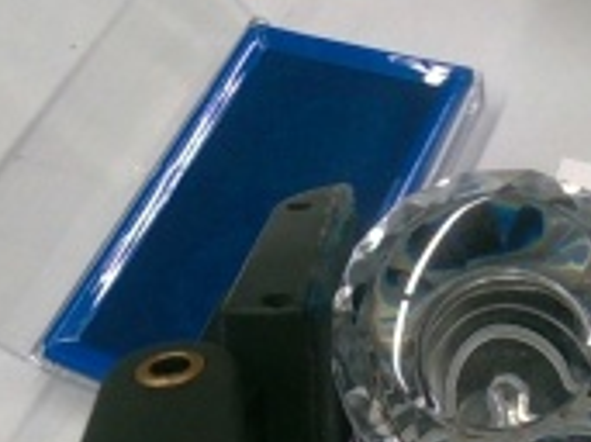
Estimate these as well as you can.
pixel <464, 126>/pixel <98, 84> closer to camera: Pixel <464, 126>.
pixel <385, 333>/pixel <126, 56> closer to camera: Pixel <385, 333>.
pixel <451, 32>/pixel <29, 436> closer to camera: Pixel <29, 436>.
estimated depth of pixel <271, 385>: 3.2 inches.
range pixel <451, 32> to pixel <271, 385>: 8.5 inches.
